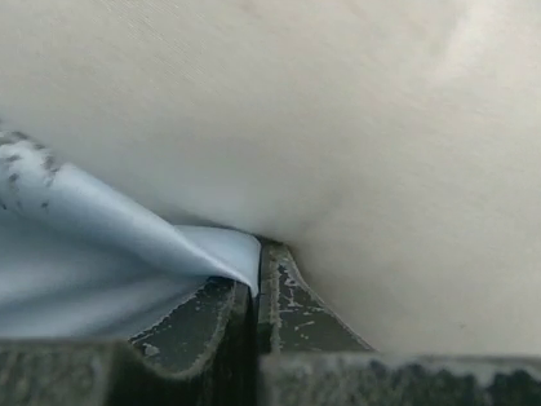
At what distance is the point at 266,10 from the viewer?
10.7 centimetres

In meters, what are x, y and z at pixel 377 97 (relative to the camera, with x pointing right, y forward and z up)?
(0.022, 0.115, 0.022)

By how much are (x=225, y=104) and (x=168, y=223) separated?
30 millimetres

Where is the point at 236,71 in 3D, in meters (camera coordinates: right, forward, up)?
(-0.007, 0.109, 0.026)

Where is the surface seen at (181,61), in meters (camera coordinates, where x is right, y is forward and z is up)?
(-0.017, 0.107, 0.027)

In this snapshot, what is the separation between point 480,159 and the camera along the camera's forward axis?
123 millimetres

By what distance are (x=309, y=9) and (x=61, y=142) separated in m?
0.056

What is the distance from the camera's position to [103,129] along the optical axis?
0.111 m

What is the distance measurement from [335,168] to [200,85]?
1.29 inches

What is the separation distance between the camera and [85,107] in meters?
0.109

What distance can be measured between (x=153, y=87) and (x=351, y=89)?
0.040 meters

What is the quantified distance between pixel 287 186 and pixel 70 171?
0.144 feet

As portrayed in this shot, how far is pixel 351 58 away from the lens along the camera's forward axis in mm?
112

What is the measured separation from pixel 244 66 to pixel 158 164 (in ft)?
0.087

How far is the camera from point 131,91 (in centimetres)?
10.8

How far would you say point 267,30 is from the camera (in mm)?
108

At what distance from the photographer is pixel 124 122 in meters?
0.110

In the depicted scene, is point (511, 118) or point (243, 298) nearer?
point (243, 298)

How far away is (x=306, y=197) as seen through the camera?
0.397 ft
